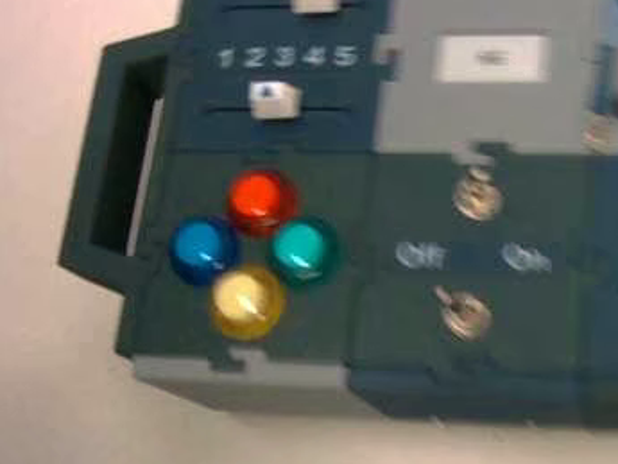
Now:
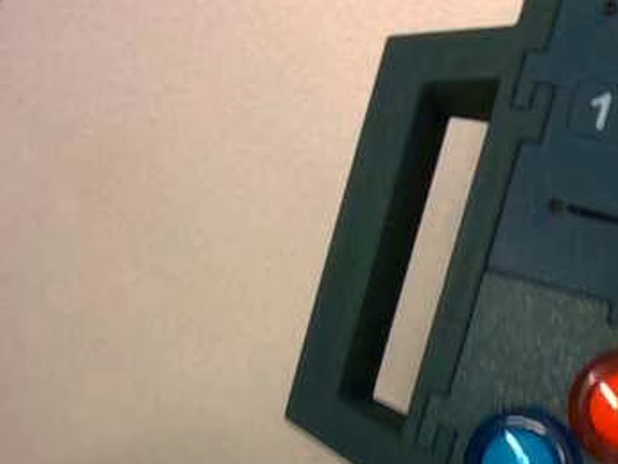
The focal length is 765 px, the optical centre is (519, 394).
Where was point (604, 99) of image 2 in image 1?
[225, 52]
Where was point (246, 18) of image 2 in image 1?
[39, 101]
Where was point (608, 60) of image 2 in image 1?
[225, 32]
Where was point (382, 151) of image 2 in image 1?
[105, 105]
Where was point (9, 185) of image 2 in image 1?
out of view
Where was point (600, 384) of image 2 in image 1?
[238, 187]
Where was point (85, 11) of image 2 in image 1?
out of view
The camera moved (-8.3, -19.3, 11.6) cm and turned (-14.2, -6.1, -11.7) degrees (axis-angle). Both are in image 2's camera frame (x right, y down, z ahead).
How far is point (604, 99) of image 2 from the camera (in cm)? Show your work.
Same point in image 1: (225, 52)
Lens distortion: small
Without the rotation = (225, 52) rotated by (14.2, 6.1, 11.7) degrees = (379, -247)
Disparity in y = -247 − 99 = -346 px
Pixels from centre = -247 − 394 = -641 px
Depth = (focal length × move down − pixels from centre × move ahead) ÷ disparity = (765 × (-19.3) − (-641) × 11.6) ÷ (-346) = (-14764.5 − (-7435.6)) ÷ (-346) = -7328.9 ÷ (-346) = 21.2 cm
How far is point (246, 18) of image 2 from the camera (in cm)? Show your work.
Same point in image 1: (39, 101)
Lens distortion: small
Without the rotation = (39, 101) rotated by (14.2, 6.1, 11.7) degrees = (177, -215)
Disparity in y = -215 − 18 = -233 px
Pixels from centre = -215 − 394 = -609 px
Depth = (focal length × move down − pixels from centre × move ahead) ÷ disparity = (765 × (-19.3) − (-609) × 11.6) ÷ (-233) = (-14764.5 − (-7064.4)) ÷ (-233) = -7700.1 ÷ (-233) = 33.0 cm
